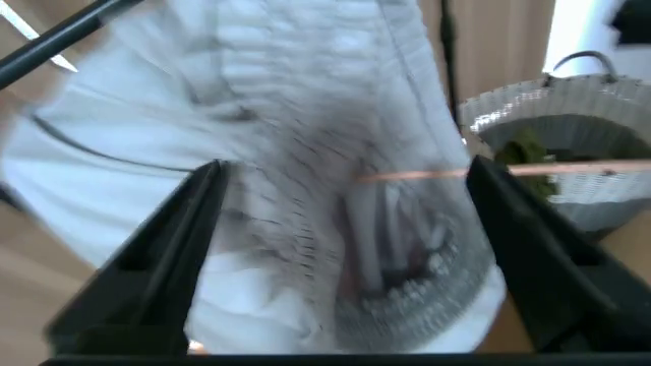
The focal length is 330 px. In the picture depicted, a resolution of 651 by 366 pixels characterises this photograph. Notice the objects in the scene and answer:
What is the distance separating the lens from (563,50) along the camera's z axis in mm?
1135

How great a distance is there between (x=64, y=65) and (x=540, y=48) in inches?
55.31

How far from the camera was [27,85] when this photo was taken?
0.57 m

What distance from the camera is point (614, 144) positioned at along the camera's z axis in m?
0.86

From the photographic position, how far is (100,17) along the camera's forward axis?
35.3cm

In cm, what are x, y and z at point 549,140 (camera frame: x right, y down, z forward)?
(66.3, -11.7, 94.9)

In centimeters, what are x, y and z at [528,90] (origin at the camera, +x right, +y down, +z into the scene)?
(56.9, -24.8, 90.1)

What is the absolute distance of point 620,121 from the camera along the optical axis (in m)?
0.82

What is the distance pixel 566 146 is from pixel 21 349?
1617 mm

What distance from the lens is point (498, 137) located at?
0.93 meters

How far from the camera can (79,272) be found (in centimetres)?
83.3

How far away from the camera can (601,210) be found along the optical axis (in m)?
0.73

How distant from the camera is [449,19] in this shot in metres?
0.59

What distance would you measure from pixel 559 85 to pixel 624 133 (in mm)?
192

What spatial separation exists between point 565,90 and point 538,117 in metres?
0.09

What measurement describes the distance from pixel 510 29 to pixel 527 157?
60.5 cm

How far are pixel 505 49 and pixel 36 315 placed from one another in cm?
159.3

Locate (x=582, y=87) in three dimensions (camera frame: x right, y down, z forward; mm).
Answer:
(680, -243, 852)
